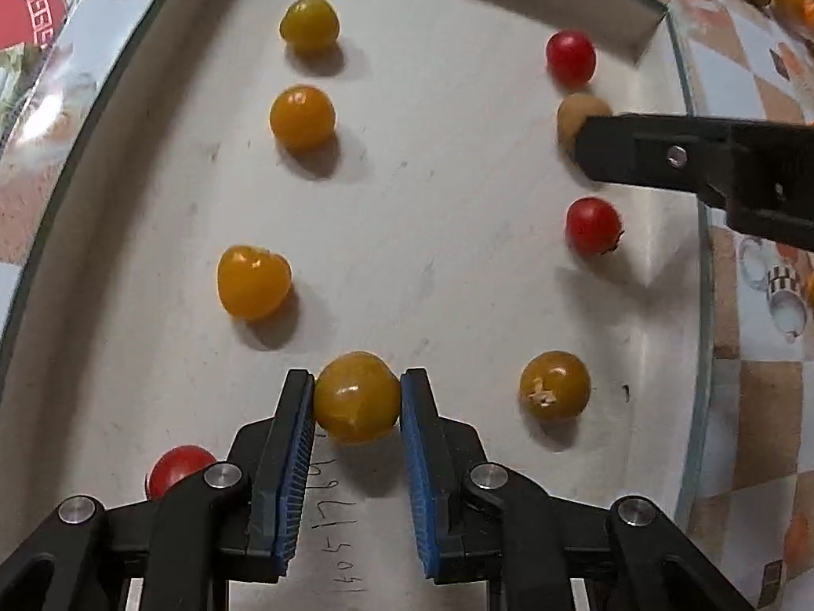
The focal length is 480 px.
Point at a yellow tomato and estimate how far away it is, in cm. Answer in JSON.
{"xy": [357, 395], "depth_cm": 10.9}
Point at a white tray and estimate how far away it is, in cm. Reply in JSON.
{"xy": [431, 210], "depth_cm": 16.2}
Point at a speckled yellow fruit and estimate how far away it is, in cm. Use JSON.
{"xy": [554, 384], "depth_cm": 13.2}
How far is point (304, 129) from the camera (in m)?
0.15
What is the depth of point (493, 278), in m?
0.16
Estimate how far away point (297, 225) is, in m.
0.15
